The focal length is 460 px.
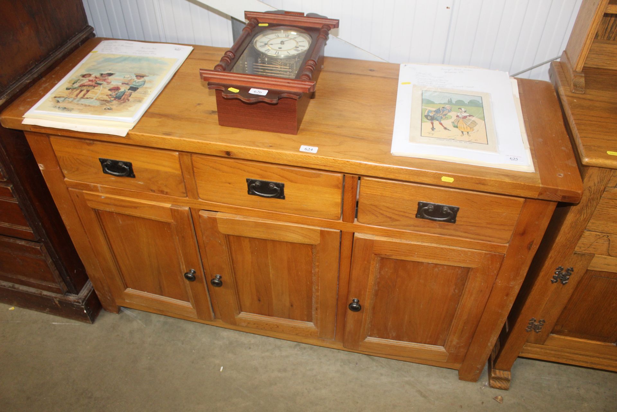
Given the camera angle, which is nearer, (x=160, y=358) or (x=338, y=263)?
(x=338, y=263)

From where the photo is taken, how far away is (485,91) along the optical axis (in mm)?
1238

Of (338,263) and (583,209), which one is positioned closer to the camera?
(583,209)

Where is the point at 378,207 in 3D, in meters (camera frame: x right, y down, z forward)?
(0.17, 0.00, 1.15)

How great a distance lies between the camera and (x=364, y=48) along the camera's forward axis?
148 cm

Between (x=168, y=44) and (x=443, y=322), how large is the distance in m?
1.21

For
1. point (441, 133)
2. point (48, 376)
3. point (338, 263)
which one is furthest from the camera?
point (48, 376)

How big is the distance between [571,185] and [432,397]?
2.85 ft

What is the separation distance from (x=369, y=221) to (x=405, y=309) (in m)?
0.37

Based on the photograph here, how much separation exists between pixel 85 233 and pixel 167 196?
1.30ft

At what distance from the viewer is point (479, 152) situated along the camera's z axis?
1.06 metres

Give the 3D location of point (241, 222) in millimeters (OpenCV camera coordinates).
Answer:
(-185, 46, 1279)

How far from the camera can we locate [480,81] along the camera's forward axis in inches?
50.2

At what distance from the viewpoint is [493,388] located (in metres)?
1.55

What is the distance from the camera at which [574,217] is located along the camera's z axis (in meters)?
1.14

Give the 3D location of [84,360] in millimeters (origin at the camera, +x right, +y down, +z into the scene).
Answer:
(-785, 539, 1628)

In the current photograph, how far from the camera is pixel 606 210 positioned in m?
1.12

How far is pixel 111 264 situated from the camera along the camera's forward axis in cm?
156

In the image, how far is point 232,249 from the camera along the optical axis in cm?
138

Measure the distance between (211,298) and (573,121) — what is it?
1.19 metres

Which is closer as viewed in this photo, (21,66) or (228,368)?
(21,66)

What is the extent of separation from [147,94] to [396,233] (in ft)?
2.49

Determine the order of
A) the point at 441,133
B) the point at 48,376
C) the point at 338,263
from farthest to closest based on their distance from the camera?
the point at 48,376 → the point at 338,263 → the point at 441,133
